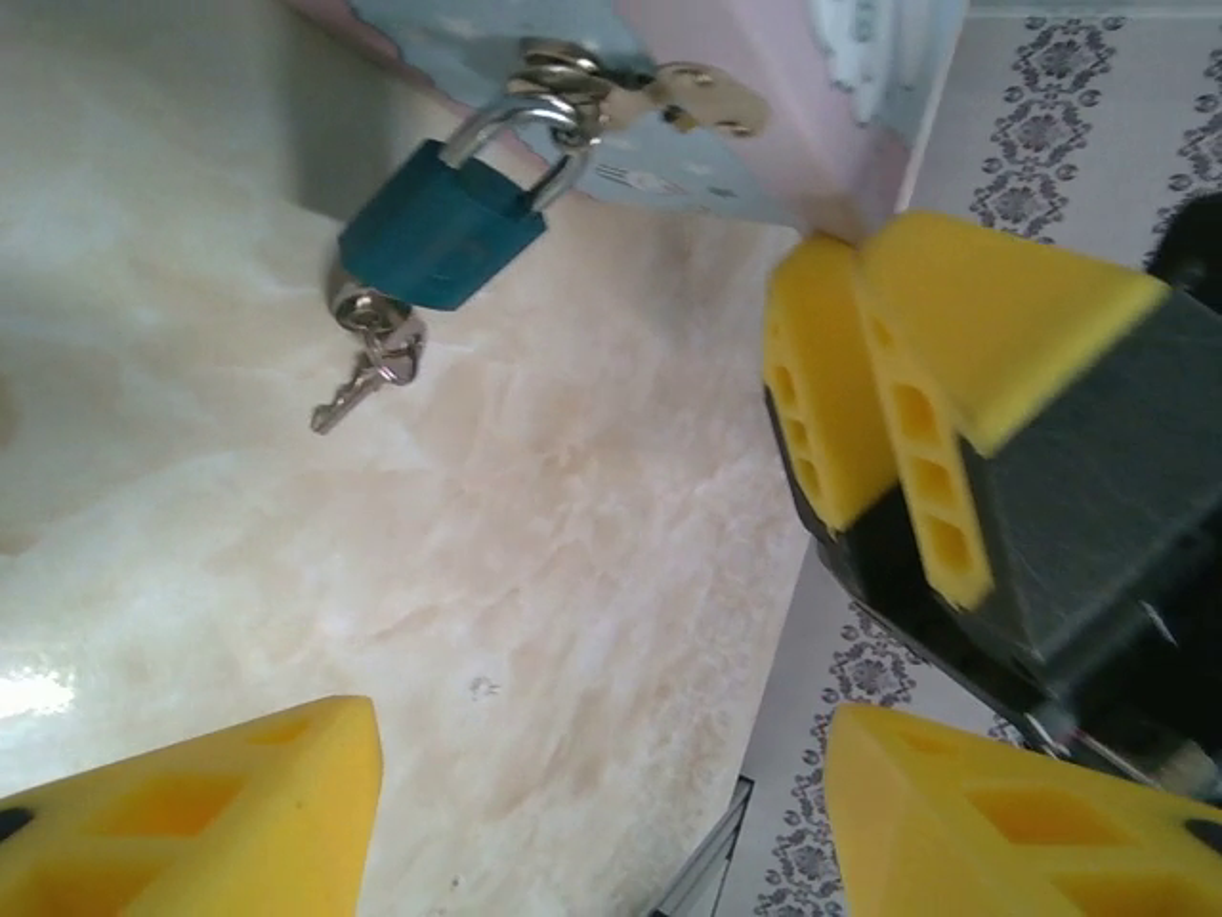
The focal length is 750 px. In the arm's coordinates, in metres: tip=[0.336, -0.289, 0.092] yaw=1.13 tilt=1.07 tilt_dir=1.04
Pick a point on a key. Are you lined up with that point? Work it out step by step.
Key: pixel (359, 377)
Where the gripper would land if lowered vertically: (207, 554)
Offset right in the image ~ 0.038 m
Offset up in the image ~ 0.018 m
Image right, in the arm's axes = (cos(yaw), sin(yaw)) = (cos(1.13), sin(1.13)) = (0.427, 0.904)
Image up, in the arm's axes = (-sin(yaw), cos(yaw)) = (-0.904, 0.427)
Move = offset right * image right + offset up * image up = 0.038 * (0.427, 0.904) + 0.018 * (-0.904, 0.427) = (0.000, 0.042) m
Target = tip + move = (0.336, -0.289) + (0.000, 0.042) = (0.336, -0.247) m
Distance to move = sqrt(0.000**2 + 0.042**2) = 0.042 m
Lined up (within 0.02 m)? 0.042 >= 0.02, so no
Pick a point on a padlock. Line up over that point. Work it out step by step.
Padlock: pixel (442, 230)
Where the gripper would land if lowered vertically: (207, 554)
Offset right in the image ~ 0.036 m
Offset up in the image ~ 0.049 m
Image right, in the arm's axes = (cos(yaw), sin(yaw)) = (cos(1.13), sin(1.13)) = (0.427, 0.904)
Image up, in the arm's axes = (-sin(yaw), cos(yaw)) = (-0.904, 0.427)
Move = offset right * image right + offset up * image up = 0.036 * (0.427, 0.904) + 0.049 * (-0.904, 0.427) = (-0.029, 0.053) m
Target = tip + move = (0.336, -0.289) + (-0.029, 0.053) = (0.307, -0.236) m
Distance to move = sqrt((-0.029)**2 + 0.053**2) = 0.060 m
Lined up to begin with (within 0.02 m)? 0.060 >= 0.02, so no
